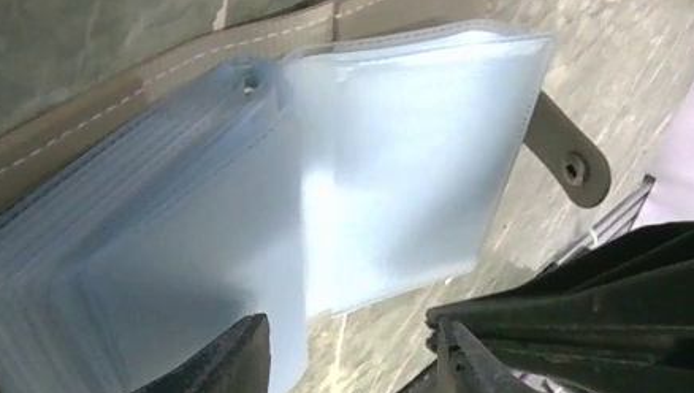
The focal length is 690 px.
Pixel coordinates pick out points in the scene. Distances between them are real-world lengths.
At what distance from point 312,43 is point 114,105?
44 mm

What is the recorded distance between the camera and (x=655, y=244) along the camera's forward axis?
193mm

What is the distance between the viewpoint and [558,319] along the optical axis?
0.549 feet

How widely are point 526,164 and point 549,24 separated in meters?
0.09

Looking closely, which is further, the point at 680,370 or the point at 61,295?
the point at 680,370

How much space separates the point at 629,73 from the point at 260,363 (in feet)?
1.15

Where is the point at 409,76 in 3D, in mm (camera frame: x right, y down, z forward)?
(14, -26, 151)

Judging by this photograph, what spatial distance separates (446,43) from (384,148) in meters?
0.03

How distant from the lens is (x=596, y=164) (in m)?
0.19

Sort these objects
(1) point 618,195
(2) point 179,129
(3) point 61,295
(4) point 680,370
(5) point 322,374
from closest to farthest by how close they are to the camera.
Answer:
(3) point 61,295
(2) point 179,129
(4) point 680,370
(5) point 322,374
(1) point 618,195

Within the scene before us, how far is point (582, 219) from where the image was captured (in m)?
0.52

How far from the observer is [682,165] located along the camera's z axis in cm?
71.3

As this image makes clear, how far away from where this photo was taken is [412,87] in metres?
0.15

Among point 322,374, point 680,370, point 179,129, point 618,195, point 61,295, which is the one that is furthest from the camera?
point 618,195

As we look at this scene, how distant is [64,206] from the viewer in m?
0.11

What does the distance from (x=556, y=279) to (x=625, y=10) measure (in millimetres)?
205

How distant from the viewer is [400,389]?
1.183 ft

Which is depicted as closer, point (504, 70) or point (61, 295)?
point (61, 295)

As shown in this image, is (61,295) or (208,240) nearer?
(61,295)

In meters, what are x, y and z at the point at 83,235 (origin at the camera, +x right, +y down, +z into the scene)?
(-0.040, 0.006, 0.106)

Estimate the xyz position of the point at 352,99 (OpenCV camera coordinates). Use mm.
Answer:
(1, -21, 149)

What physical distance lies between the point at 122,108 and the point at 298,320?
0.07m

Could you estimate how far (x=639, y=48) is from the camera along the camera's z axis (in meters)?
0.41
